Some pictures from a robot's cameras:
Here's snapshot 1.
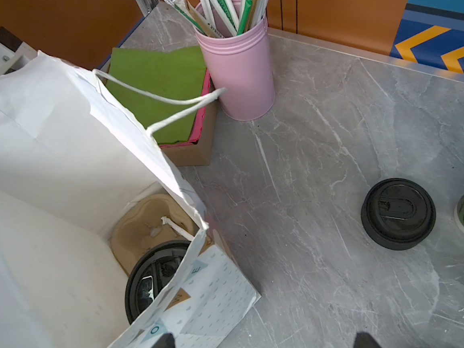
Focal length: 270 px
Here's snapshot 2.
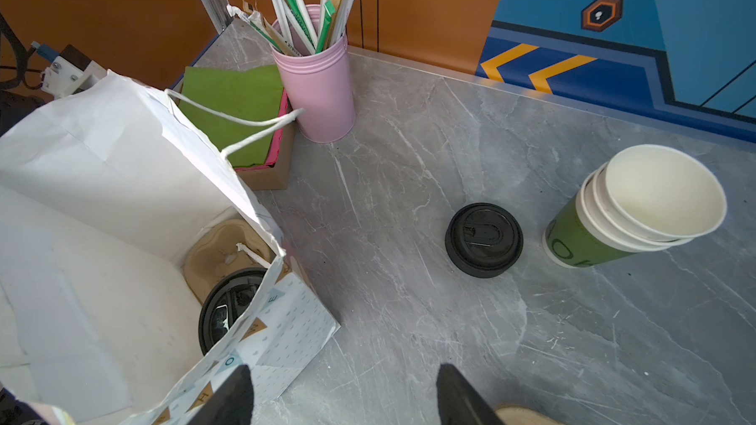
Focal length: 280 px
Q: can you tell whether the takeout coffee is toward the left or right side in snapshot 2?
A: Left
